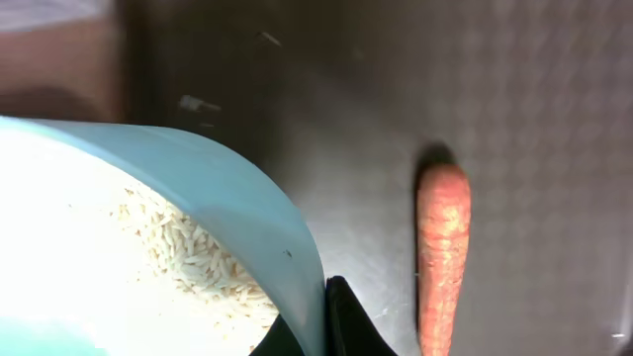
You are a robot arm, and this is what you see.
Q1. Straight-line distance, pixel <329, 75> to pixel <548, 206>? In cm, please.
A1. 15.2

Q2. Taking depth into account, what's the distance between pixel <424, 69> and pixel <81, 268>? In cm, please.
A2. 18.1

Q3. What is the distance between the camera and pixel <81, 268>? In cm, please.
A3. 11.9

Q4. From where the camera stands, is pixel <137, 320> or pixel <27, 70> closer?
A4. pixel <137, 320>

